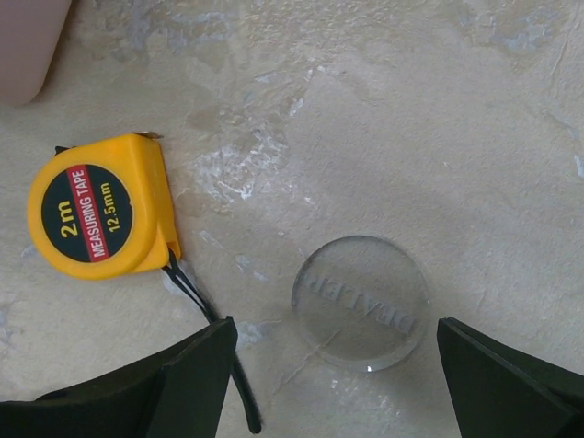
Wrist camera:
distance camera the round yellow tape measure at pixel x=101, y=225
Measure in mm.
162 millimeters from the camera.
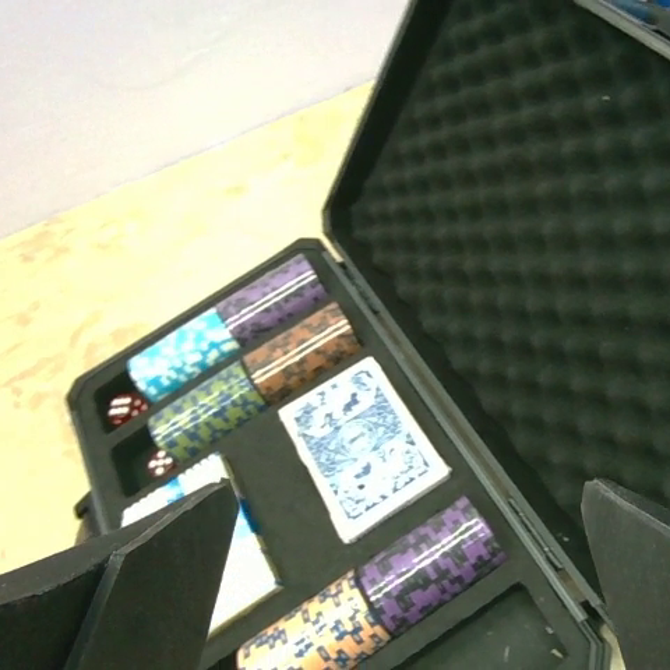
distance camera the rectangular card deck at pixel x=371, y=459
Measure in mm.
337 millimeters from the camera.
